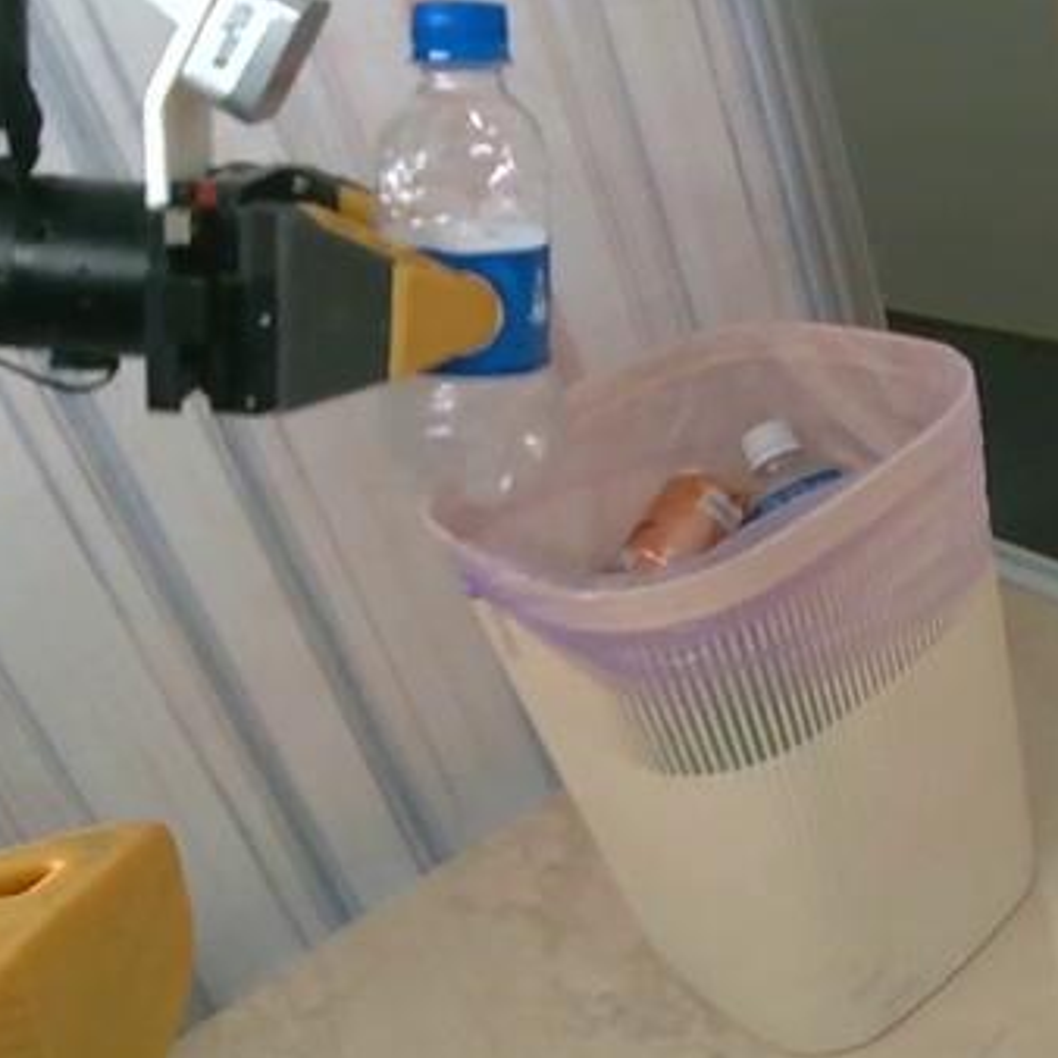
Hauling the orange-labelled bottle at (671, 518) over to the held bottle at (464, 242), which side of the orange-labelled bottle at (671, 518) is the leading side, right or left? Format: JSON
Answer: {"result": "left"}
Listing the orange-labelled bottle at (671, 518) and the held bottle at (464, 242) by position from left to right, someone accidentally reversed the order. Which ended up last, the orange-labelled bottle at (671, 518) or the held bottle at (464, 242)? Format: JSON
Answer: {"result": "the held bottle"}
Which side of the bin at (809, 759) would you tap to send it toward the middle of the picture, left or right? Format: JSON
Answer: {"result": "right"}
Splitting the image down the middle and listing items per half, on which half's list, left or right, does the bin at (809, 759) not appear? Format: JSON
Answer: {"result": "left"}
